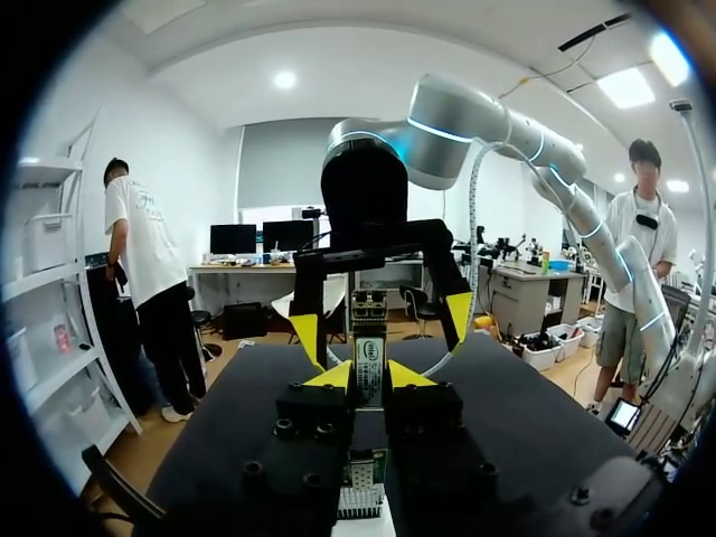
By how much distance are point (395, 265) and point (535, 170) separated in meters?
2.507

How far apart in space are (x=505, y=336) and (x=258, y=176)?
338.0 cm

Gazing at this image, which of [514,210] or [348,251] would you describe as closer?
[348,251]

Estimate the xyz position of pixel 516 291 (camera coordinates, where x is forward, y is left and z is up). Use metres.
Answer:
(1.637, -1.192, -0.144)

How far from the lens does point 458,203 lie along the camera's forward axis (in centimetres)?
291.7

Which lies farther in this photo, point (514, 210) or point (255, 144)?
point (514, 210)

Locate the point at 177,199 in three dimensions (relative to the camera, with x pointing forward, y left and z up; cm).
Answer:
(175.7, 199.1, 77.0)

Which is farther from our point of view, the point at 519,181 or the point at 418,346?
the point at 519,181

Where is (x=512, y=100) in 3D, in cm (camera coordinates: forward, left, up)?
(163.4, -153.4, 184.8)

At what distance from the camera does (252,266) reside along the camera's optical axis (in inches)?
84.27

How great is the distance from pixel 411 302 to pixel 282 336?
1381 mm

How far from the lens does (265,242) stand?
98.22 inches

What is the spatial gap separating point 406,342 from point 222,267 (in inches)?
86.55

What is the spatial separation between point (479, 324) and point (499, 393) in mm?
1346

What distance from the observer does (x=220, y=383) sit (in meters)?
0.367

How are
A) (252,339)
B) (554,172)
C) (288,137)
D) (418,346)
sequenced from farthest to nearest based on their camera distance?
(288,137) > (252,339) > (418,346) > (554,172)

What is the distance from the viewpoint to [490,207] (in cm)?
291.3

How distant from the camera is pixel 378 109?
2.385 meters

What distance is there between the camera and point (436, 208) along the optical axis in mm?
2956

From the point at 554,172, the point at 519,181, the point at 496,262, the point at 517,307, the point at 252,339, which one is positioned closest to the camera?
the point at 554,172

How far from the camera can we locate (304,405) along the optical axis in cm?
7.1

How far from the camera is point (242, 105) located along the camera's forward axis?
76.10 inches

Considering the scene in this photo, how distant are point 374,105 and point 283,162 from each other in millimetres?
1385
